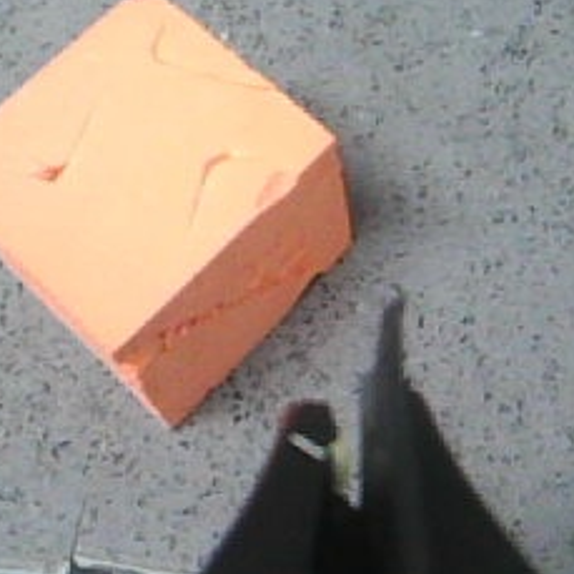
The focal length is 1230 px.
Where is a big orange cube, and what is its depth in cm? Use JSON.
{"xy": [151, 184], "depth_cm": 25.0}
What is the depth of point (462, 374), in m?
0.289
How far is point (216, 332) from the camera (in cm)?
26.8
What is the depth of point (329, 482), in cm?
9.6
